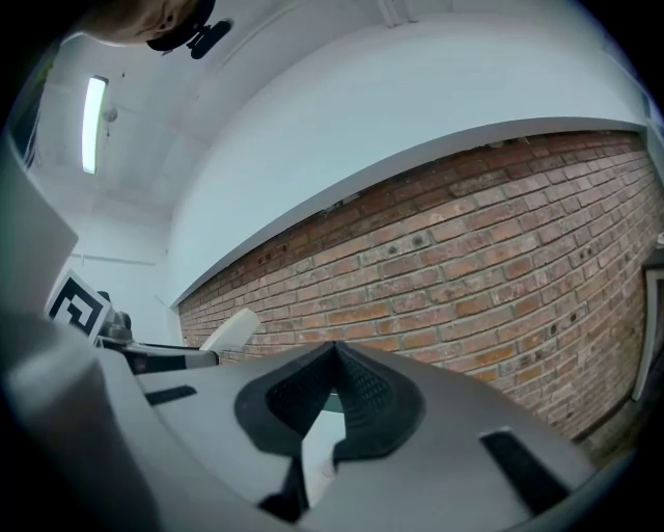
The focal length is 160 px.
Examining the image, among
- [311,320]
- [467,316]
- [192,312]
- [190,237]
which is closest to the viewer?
[467,316]

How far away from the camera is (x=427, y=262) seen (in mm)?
443

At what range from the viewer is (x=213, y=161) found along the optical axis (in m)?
1.133

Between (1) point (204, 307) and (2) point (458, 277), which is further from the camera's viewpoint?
(1) point (204, 307)

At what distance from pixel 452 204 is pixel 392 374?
0.556m

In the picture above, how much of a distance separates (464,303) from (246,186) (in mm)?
1051

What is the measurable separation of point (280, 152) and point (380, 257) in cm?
64.3

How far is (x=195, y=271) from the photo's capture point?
3.291ft

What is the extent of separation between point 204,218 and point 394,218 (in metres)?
1.320

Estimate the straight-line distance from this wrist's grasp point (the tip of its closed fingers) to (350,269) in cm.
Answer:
46.0

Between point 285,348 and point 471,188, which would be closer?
point 471,188

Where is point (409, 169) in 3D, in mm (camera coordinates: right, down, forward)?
(271, -345, 484)

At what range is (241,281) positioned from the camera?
887 mm

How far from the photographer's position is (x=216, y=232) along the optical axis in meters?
0.839

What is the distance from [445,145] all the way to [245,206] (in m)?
0.849

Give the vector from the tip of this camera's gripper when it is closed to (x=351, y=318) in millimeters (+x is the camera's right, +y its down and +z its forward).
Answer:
(68, 135, 435)

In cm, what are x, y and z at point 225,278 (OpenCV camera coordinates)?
(-77.5, 9.6, 99.2)

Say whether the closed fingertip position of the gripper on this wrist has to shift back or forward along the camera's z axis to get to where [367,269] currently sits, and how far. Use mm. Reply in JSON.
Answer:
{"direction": "forward", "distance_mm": 424}

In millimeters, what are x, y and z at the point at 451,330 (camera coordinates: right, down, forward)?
(354, 196, 388)

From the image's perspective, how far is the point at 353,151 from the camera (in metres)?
0.436

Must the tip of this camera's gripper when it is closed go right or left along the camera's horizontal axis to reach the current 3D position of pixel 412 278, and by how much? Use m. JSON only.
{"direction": "right", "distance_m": 0.252}

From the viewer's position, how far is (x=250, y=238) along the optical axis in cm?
65.4

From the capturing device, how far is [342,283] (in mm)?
569

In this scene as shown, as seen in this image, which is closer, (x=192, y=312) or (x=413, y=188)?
(x=413, y=188)

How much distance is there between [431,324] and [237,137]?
66.87 inches

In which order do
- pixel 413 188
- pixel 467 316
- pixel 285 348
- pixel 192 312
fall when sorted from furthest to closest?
pixel 192 312 > pixel 285 348 > pixel 413 188 > pixel 467 316

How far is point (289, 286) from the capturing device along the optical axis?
68.8 centimetres
